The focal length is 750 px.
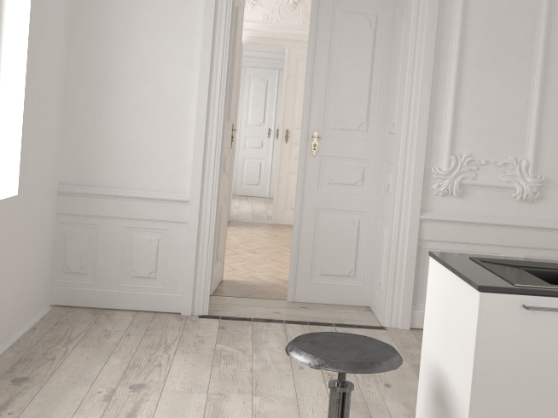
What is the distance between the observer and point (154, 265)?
513 cm

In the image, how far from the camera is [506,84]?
16.7ft

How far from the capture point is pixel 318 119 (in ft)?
18.5

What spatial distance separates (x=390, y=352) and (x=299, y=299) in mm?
3228

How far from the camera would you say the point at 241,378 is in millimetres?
3967

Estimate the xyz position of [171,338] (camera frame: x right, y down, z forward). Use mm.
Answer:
(-639, 770, 4595)

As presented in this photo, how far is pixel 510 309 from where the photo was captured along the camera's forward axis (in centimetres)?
224

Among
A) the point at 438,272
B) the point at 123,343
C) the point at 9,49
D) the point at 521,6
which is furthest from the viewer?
the point at 521,6

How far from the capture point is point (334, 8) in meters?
5.56

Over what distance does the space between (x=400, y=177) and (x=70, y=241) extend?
7.42ft

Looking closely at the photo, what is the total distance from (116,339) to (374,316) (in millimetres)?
1928

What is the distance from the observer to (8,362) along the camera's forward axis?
3.94 meters

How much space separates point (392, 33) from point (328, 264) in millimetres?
1806

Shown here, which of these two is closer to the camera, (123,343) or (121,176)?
(123,343)

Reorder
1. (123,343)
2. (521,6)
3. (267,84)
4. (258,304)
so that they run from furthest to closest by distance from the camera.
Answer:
(267,84) → (258,304) → (521,6) → (123,343)

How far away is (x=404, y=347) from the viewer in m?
4.77

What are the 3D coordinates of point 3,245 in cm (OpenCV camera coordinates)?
(-144, 19, 403)

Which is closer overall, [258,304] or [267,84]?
[258,304]

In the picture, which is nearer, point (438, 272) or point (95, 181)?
point (438, 272)

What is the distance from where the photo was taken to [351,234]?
18.8ft

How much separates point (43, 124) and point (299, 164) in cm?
194

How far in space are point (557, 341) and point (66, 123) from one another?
12.1ft

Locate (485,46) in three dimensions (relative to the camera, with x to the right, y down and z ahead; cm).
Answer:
(141, -111, 507)
